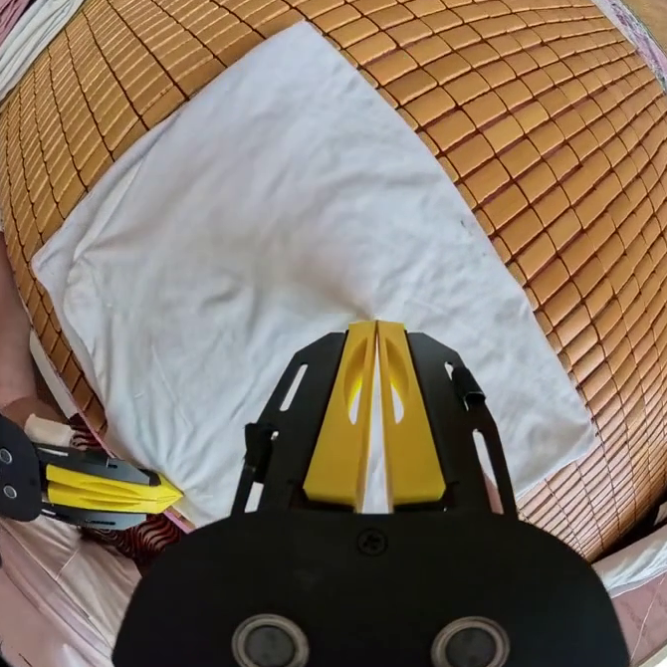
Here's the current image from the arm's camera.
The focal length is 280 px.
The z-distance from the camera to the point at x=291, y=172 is 17.2 cm.
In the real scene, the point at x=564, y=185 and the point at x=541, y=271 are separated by 8.3 cm, point to point.
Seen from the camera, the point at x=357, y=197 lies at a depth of 17.4 cm.
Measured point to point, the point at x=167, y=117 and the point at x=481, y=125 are 25.1 cm apart.
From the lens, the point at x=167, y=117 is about 16.5 cm away.
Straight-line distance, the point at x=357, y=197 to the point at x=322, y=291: 6.8 cm.
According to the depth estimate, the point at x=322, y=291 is 18.7 cm from the camera.
